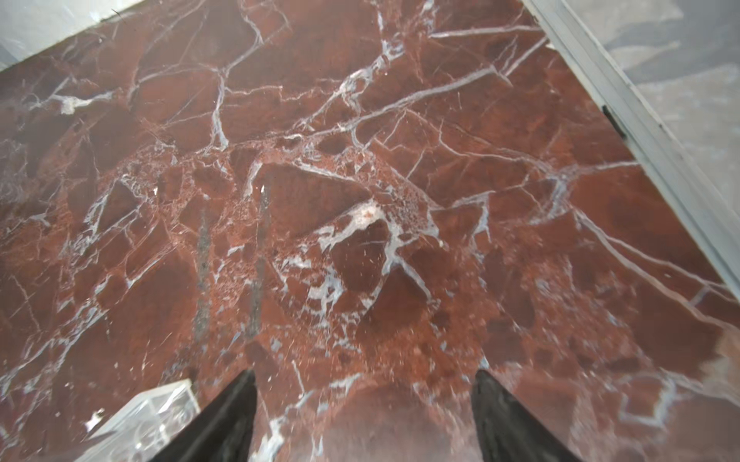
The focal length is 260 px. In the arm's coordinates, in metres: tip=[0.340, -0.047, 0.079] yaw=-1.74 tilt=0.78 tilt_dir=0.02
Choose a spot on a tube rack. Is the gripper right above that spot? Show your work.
Tube rack: pixel (147, 420)
Where the gripper would land: (379, 354)
Offset right in the picture: about -0.129 m
Offset up in the picture: about -0.030 m
Picture right, in the arm's axes = (cos(yaw), sin(yaw)) = (cos(-1.74), sin(-1.74)) = (-0.168, -0.986)
Picture up, in the arm's axes = (-sin(yaw), cos(yaw)) = (0.986, -0.168)
Move = offset right * picture right + offset up * picture up = -0.129 * (-0.168, -0.986) + (-0.030) * (0.986, -0.168) = (-0.008, 0.132) m
Goal = tip + move = (0.340, -0.047) + (-0.008, 0.132) = (0.332, 0.085) m
Distance to move = sqrt((-0.008)^2 + 0.132^2) = 0.132 m
Lined up (within 0.02 m)? 0.132 >= 0.02, so no
